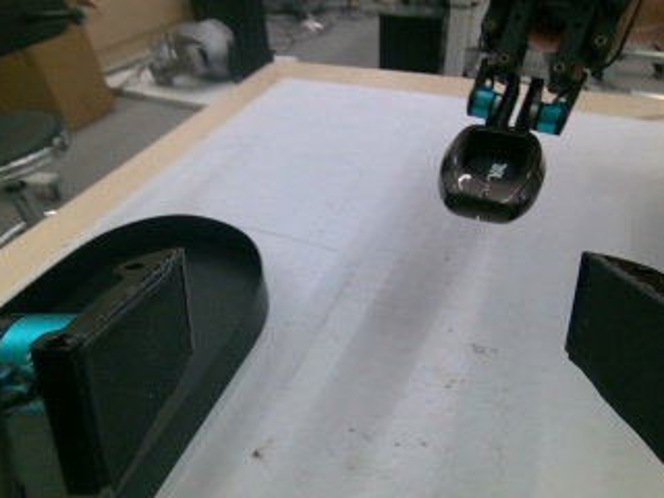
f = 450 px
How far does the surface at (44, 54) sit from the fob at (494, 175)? 2175 millimeters.
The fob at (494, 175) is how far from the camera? 194 millimeters.
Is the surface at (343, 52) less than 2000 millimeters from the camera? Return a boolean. False
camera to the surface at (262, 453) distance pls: 240 millimeters.
